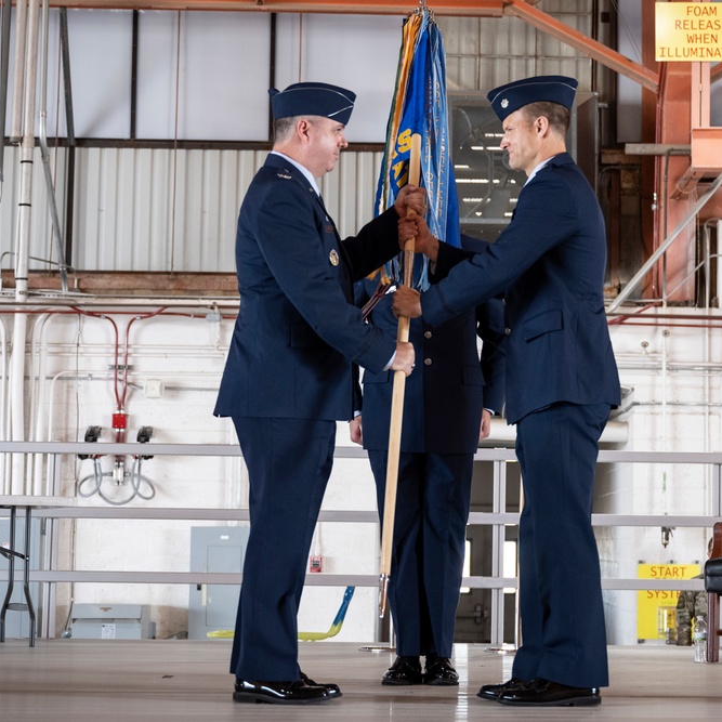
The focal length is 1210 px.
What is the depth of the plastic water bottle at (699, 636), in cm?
534.4
